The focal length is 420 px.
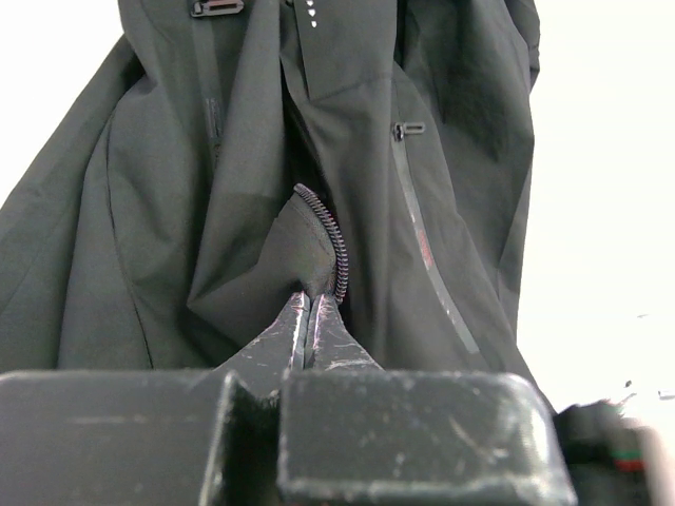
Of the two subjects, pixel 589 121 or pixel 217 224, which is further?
pixel 589 121

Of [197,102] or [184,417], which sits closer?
[184,417]

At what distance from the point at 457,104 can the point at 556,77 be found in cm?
50.7

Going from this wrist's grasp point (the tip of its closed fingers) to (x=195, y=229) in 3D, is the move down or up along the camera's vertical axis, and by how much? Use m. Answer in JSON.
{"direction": "up", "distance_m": 0.031}

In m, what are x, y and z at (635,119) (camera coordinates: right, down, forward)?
(0.489, -0.220, 0.655)

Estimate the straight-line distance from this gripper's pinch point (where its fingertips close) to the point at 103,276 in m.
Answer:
0.11

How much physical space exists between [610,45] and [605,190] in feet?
0.78

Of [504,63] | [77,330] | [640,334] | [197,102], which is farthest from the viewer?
[640,334]

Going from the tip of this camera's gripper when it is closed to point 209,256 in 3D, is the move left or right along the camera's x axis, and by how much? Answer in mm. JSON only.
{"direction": "left", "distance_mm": 48}

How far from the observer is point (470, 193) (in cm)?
39.7

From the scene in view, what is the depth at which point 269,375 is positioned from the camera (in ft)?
0.25

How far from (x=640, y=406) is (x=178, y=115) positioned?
71.2 cm

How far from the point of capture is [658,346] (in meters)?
0.64

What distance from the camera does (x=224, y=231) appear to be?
0.19 meters

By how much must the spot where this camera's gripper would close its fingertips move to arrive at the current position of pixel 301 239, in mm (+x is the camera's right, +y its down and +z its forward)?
(-6, -24, 13)

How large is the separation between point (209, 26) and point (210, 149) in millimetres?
76

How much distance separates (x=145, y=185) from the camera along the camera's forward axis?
210mm

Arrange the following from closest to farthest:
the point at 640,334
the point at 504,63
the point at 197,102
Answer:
the point at 197,102, the point at 504,63, the point at 640,334

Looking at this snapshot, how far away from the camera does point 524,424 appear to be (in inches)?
1.25

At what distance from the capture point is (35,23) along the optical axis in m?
0.22

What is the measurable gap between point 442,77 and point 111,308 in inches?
12.90

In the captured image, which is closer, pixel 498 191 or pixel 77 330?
pixel 77 330

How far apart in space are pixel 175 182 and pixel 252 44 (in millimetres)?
89

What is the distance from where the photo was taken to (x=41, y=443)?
0.03 m

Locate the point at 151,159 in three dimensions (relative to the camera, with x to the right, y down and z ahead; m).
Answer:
(-0.092, -0.050, 0.212)

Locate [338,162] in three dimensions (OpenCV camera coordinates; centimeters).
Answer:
(0.5, -5.6, 24.5)

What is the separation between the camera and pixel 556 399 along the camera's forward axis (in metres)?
0.46
